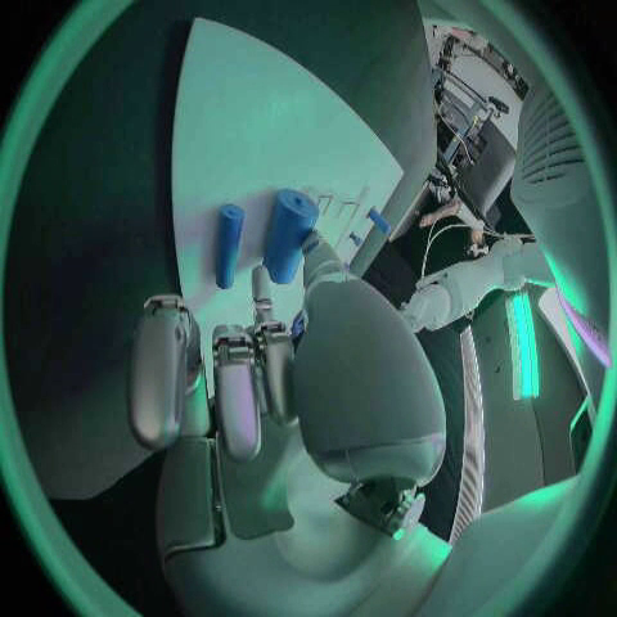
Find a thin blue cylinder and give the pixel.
[229, 246]
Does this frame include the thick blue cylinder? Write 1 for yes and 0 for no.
1
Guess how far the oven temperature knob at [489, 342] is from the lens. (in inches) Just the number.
No oven temperature knob in this image
